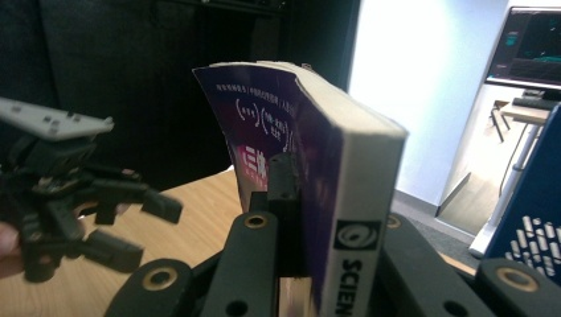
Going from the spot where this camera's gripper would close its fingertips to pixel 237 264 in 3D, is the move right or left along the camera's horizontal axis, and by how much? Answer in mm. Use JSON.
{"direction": "left", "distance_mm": 17}

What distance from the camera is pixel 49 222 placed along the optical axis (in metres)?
0.213

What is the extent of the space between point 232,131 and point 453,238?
5.753 ft

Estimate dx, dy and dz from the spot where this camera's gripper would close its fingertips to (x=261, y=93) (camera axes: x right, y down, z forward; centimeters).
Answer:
(-1.8, -3.7, 2.2)

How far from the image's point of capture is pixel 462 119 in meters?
1.534

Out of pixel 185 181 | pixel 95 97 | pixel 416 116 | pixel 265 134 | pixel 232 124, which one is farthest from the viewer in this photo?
pixel 416 116

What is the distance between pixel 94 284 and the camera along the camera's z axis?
1.236ft

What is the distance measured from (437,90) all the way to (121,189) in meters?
1.712

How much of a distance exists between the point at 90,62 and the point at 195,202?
0.824 m

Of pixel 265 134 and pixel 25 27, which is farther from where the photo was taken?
pixel 25 27

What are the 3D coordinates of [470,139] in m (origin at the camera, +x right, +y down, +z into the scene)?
(1.155, -0.114, 1.734)

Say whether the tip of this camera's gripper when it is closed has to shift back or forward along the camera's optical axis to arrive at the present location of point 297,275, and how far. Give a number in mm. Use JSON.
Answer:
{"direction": "back", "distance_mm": 31}

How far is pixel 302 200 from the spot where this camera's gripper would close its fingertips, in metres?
0.035

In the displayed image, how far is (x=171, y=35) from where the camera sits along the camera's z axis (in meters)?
1.195

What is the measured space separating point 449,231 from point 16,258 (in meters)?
1.825

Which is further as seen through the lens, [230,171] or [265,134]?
[230,171]

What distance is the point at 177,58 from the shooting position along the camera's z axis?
4.087 feet

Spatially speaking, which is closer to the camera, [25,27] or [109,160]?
[25,27]

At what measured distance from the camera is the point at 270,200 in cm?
7.9

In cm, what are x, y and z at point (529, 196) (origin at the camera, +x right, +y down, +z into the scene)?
(29.6, 4.5, 33.8)

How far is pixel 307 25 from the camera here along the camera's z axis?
58.23 inches

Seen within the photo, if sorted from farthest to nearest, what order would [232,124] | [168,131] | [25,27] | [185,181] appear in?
[185,181], [168,131], [25,27], [232,124]

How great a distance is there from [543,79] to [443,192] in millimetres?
721

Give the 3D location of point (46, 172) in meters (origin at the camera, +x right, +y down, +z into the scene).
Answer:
(-0.184, 0.011, 0.225)

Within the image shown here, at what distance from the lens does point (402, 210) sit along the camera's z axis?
177.8 centimetres

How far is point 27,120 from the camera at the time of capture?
21.3cm

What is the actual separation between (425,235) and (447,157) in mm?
459
